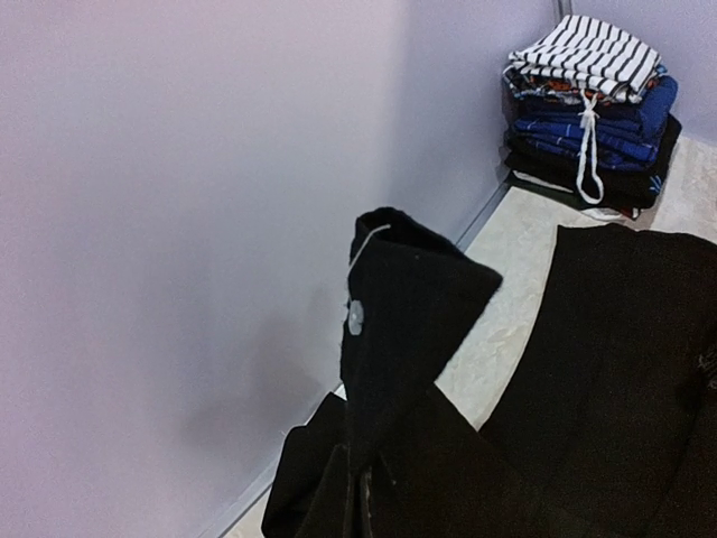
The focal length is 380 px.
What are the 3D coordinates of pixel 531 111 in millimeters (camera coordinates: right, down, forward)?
(256, -222, 487)

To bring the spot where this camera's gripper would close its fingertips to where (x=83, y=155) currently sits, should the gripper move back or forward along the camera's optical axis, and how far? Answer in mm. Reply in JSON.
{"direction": "forward", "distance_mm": 99}

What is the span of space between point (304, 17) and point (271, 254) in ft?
0.667

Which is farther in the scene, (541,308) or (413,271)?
(541,308)

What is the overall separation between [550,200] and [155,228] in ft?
1.728

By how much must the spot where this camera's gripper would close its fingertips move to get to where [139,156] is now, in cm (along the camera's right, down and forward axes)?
(-14.4, -12.4, 12.6)

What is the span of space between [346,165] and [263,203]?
0.092 meters

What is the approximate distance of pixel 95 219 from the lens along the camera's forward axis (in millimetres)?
212

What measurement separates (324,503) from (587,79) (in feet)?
1.656

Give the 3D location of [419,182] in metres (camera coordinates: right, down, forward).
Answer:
(0.074, -0.095, 0.437)

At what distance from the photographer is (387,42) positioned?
1.056 feet

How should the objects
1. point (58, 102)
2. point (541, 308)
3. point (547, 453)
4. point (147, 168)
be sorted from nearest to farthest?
1. point (58, 102)
2. point (147, 168)
3. point (547, 453)
4. point (541, 308)

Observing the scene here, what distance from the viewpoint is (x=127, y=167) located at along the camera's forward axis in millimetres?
216

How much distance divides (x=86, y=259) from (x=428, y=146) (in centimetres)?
36.3

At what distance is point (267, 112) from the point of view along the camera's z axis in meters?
0.274

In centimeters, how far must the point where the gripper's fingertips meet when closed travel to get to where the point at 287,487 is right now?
24.2

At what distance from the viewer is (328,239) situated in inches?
14.61

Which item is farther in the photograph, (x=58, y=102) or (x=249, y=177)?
(x=249, y=177)

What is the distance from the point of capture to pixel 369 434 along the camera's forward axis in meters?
0.081

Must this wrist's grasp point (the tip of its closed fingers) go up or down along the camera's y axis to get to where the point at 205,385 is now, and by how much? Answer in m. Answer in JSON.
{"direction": "down", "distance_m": 0.061}

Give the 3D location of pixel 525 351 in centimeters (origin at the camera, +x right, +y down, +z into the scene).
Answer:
(19.8, 10.3, 40.8)

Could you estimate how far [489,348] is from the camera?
1.416 ft

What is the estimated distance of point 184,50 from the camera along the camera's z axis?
210 mm

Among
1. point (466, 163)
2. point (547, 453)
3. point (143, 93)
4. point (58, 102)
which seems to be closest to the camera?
point (58, 102)

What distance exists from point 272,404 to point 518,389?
0.276m

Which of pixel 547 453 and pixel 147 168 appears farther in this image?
pixel 547 453

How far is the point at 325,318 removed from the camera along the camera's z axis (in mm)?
411
